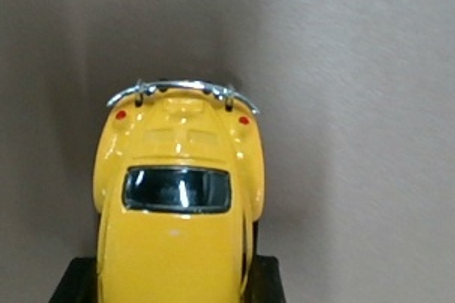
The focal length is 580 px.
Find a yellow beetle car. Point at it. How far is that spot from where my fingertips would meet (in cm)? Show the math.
Where the fingertips would meet: at (172, 289), depth: about 16.4 cm
Yellow beetle car: at (179, 167), depth: about 13.8 cm
Forward = object depth - fingertip depth = 13.8 - 16.4 = -2.6 cm
Right of the fingertips: about 0.3 cm
Down from the fingertips: about -3.9 cm
Total distance = sqrt(forward^2 + right^2 + down^2) = sqrt((-2.6)^2 + 0.3^2 + (-3.9)^2) = 4.7 cm
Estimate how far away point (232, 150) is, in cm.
14.4
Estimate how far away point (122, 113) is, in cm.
14.8
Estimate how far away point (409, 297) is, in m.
0.175
